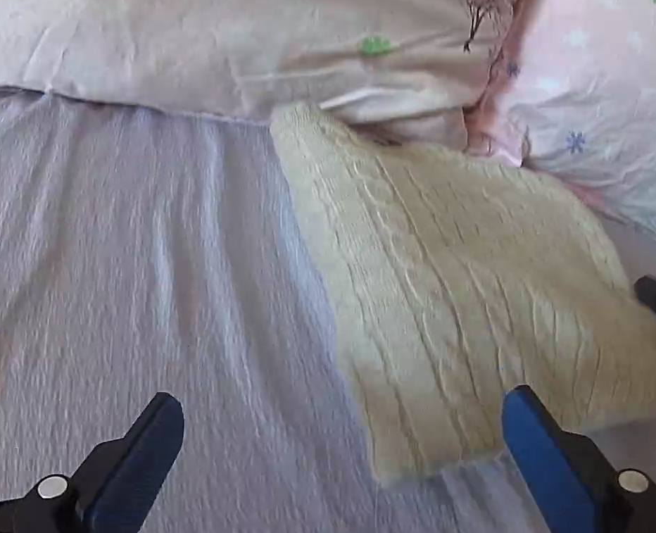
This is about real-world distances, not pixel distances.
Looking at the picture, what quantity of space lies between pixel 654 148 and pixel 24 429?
0.56 metres

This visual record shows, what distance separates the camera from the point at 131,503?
0.07m

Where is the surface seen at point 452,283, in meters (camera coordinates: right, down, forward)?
(0.047, 0.006, 0.161)

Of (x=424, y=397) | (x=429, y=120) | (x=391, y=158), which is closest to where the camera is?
(x=424, y=397)

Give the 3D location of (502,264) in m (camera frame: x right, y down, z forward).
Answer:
(0.077, -0.001, 0.181)

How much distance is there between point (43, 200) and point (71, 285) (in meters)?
0.06

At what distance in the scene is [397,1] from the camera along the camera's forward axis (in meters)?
0.25

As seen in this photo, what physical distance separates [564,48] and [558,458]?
37.6 centimetres

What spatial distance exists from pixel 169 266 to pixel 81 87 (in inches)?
5.83

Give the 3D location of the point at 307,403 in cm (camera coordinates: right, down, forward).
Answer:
(-0.9, 5.7, 17.5)

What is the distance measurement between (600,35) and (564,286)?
27.7cm

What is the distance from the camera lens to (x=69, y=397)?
0.456 ft

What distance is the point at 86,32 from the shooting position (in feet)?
0.66

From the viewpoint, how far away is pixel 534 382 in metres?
0.15

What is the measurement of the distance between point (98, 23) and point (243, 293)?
0.18 metres

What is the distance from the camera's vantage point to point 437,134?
0.33 meters

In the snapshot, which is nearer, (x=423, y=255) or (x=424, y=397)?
(x=424, y=397)

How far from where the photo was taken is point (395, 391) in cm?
14.3

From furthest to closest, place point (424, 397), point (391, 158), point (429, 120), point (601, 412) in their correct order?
point (429, 120) > point (391, 158) > point (601, 412) > point (424, 397)

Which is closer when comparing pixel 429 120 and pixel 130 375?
pixel 130 375

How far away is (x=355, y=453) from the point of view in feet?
0.55

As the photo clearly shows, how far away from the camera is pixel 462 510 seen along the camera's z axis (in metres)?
0.16
